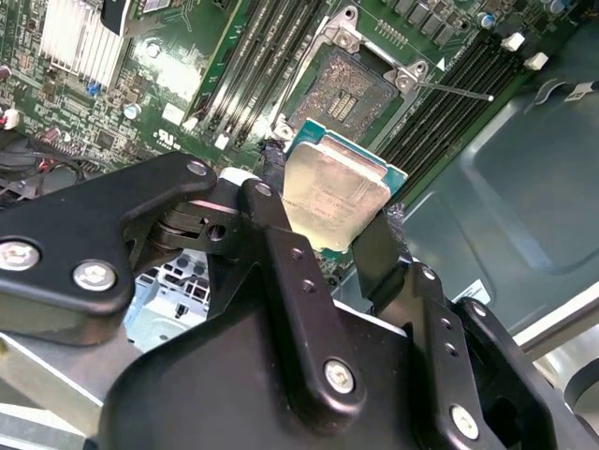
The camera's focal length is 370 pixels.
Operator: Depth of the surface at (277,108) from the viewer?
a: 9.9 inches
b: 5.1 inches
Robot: a
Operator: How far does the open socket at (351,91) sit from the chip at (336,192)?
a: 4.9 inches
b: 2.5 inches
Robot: a
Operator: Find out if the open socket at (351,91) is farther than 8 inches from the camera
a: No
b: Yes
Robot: b
